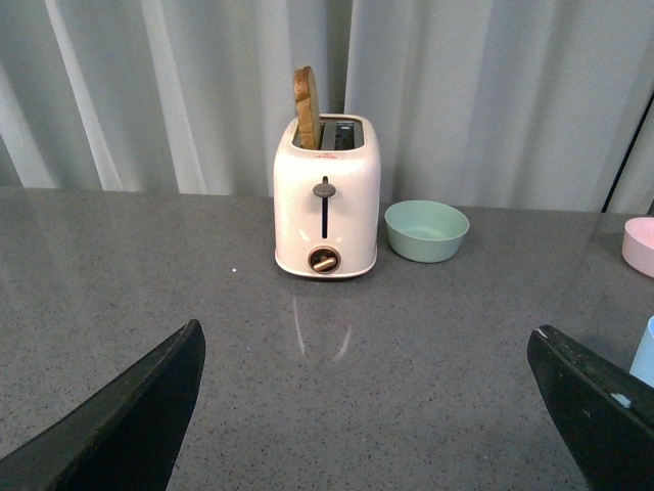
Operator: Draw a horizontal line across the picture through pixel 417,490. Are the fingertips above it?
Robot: Yes
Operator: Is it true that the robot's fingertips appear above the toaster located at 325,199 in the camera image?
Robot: No
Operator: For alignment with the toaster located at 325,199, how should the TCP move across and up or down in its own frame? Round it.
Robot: Left: 0.01 m, then down: 0.11 m
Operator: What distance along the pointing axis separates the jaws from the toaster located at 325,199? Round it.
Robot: 0.34 m
